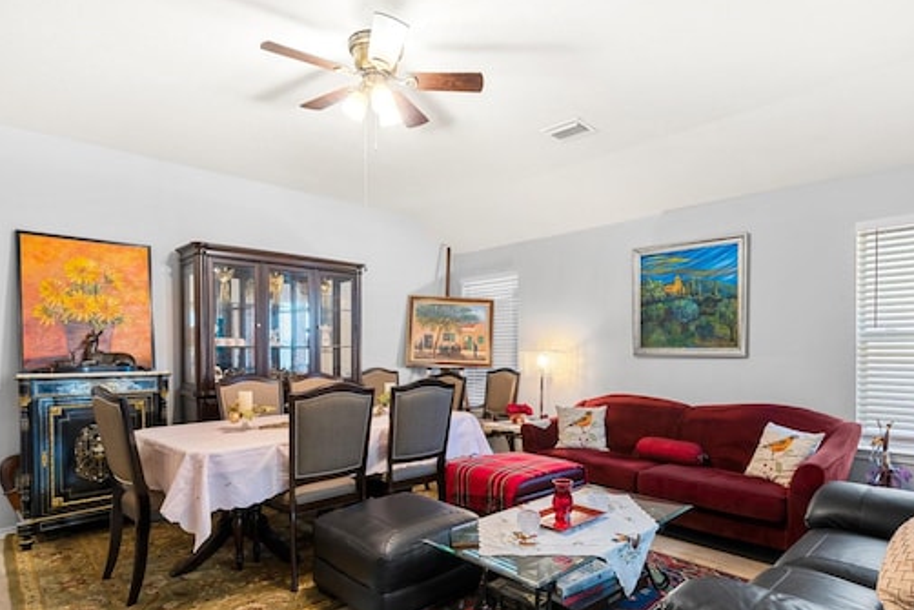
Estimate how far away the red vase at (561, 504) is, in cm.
255.3
